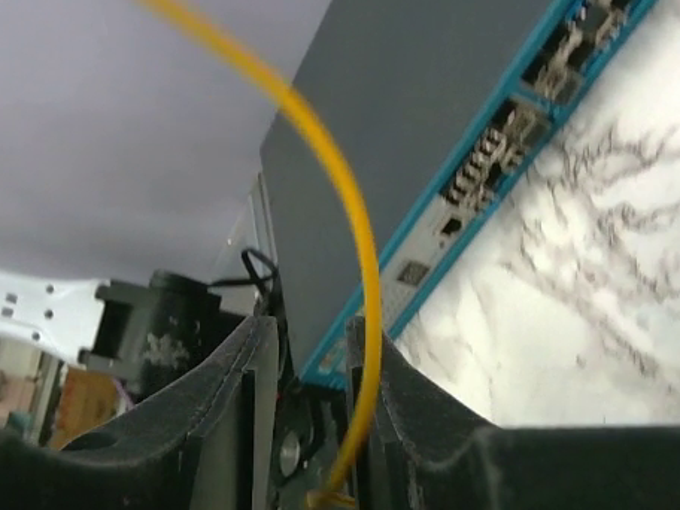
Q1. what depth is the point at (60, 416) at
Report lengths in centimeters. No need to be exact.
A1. 215 cm

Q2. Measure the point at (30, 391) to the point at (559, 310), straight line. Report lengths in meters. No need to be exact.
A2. 2.36 m

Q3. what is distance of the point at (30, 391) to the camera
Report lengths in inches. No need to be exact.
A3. 86 in

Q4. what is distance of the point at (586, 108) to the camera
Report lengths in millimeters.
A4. 269 mm

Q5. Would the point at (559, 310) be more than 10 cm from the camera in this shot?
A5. yes

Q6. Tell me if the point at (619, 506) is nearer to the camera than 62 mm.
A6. yes

